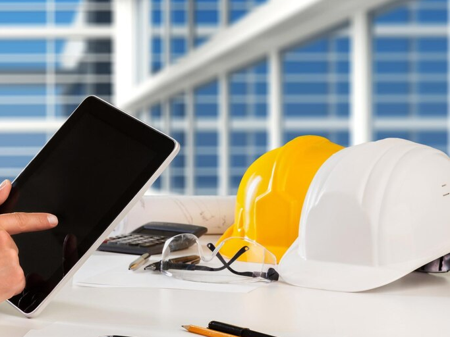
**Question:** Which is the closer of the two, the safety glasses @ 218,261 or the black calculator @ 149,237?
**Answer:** the safety glasses

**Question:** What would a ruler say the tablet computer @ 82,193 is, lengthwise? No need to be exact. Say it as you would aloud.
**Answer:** twenty-four centimetres

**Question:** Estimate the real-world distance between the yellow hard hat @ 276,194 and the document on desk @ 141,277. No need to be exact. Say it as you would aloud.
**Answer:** twenty-two centimetres

